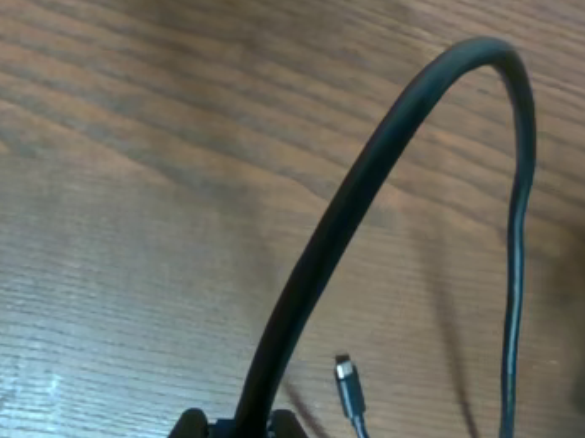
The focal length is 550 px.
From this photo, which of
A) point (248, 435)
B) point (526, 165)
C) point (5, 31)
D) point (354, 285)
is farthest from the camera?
point (526, 165)

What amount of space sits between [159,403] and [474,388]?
0.17 meters

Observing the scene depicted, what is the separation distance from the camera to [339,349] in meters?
0.27

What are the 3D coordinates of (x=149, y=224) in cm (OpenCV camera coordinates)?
(-6.6, 0.3, 24.6)

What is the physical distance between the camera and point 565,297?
0.31 m

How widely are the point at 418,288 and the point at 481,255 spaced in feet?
0.13

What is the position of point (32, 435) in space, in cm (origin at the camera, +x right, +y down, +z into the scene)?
(-11.8, 9.9, 23.3)

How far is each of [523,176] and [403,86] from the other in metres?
0.08

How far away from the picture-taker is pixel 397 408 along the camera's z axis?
0.28 metres

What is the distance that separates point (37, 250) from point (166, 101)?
88 mm

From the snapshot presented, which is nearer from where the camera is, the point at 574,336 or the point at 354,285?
the point at 354,285

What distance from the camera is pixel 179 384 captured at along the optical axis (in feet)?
0.82

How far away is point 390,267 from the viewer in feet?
0.92

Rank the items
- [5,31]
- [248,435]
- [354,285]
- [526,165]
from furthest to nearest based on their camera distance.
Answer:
[526,165] → [354,285] → [5,31] → [248,435]

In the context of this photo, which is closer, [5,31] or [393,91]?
[5,31]

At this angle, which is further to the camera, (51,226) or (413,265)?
(413,265)

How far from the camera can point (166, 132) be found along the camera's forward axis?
9.72 inches

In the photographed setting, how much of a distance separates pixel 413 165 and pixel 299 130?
6.1 cm

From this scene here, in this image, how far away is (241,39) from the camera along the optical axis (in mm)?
256

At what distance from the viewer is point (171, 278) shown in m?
0.25

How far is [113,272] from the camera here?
0.793 feet

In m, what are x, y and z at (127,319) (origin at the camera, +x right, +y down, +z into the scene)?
(-0.076, 0.046, 0.244)

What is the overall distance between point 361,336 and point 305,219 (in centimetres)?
6.5
